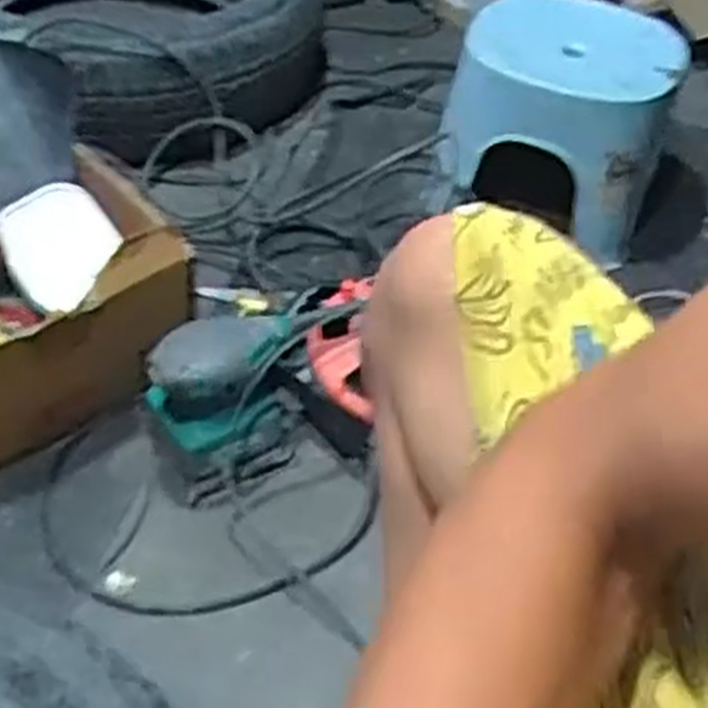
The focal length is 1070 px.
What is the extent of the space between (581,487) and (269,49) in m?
1.000

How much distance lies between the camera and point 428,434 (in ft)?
1.550

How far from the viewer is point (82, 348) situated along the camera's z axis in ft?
2.820

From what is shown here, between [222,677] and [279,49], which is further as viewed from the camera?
[279,49]

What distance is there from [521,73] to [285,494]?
48.4cm

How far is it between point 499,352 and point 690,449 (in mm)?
158

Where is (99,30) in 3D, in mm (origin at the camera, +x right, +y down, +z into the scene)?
(-275, -349, 1132)

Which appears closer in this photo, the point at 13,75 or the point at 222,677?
the point at 222,677

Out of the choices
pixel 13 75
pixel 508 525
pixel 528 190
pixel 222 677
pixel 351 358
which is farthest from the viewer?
pixel 528 190

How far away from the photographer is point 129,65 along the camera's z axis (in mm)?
1141

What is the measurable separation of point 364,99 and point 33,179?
0.527 m

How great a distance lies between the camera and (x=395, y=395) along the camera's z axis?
480 millimetres

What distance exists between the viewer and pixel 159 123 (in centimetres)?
118.8

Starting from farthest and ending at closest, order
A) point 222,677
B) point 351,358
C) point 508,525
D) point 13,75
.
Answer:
1. point 13,75
2. point 351,358
3. point 222,677
4. point 508,525

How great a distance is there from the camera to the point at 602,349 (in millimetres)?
447

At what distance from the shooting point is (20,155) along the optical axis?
1.020 m

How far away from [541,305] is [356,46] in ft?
3.721

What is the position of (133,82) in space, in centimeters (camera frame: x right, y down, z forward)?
(-24.1, -29.7, 114.9)

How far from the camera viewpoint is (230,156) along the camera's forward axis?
48.54 inches

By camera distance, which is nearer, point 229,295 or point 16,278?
point 16,278

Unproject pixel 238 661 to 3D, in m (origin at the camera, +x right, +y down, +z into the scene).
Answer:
(-0.084, 0.221, 0.779)

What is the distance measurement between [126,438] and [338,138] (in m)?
0.541

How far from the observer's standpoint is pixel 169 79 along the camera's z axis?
1151 millimetres
